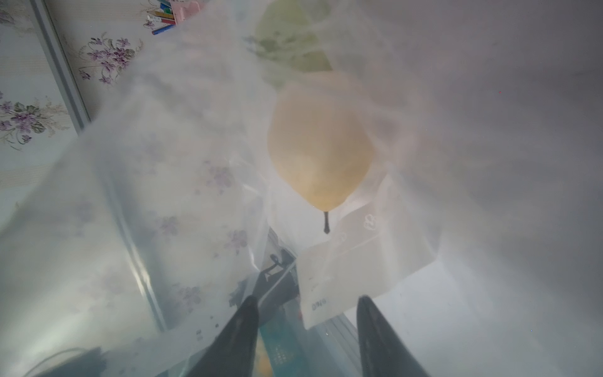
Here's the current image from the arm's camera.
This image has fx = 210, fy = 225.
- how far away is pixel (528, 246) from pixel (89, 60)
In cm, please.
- Pixel (89, 60) and pixel (528, 246) are 83.4 cm apart.
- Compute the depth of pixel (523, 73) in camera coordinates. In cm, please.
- The estimated depth of pixel (523, 73) from the camera is 8.0 cm.
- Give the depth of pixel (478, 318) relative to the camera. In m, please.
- In this image, the depth of pixel (478, 318) is roughly 0.122 m.
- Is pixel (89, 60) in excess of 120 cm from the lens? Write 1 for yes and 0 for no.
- 0
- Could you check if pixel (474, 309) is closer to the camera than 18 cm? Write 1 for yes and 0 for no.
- 1
